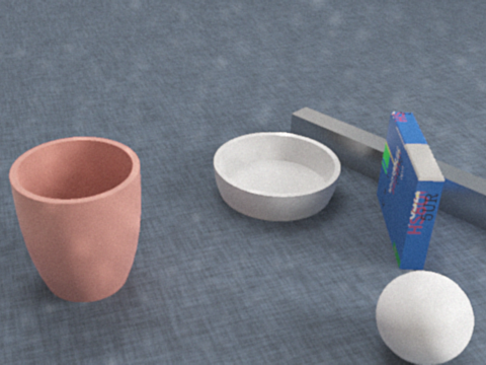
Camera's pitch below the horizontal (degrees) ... 32 degrees
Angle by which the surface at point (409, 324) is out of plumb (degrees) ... 27 degrees
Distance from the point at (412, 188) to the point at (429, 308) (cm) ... 7.5 centimetres
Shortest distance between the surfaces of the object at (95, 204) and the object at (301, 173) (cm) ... 6.8 centimetres
